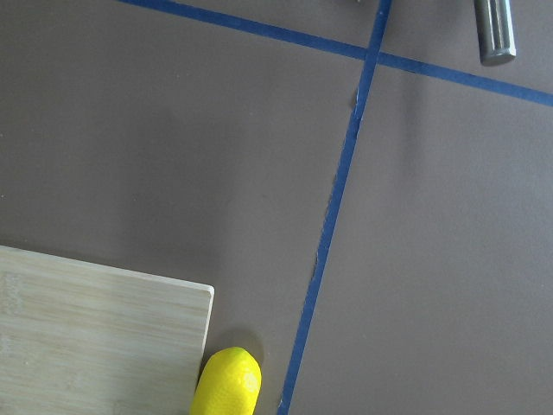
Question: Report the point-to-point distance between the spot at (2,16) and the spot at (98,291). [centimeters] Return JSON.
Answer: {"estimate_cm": 25.1}

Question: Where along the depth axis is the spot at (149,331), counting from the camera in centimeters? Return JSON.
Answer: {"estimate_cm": 35.5}

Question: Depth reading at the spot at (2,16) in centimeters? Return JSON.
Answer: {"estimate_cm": 34.1}

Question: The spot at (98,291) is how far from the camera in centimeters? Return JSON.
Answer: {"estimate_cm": 34.9}

